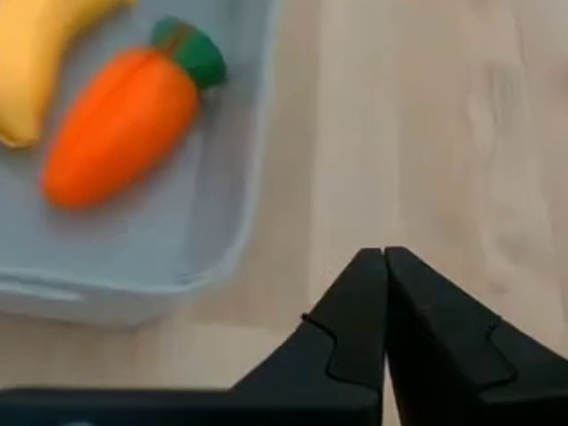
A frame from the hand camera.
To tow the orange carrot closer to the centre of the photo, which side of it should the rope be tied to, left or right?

right

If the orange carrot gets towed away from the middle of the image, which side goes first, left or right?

left

